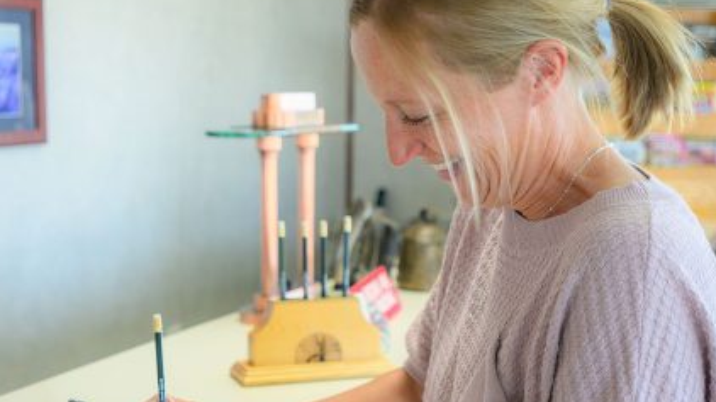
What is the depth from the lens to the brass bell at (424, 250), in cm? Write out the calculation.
Edges: (426, 208), (412, 291)
Actual span parallel to the image plane: about 21.6 cm
Span in the image = sqrt((426 - 412)^2 + (291 - 208)^2) = 84 px
Focal length: about 1010 px
Depth = focal length * actual span / span in the image = 1010 * 21.6 / 84 = 259.7 cm
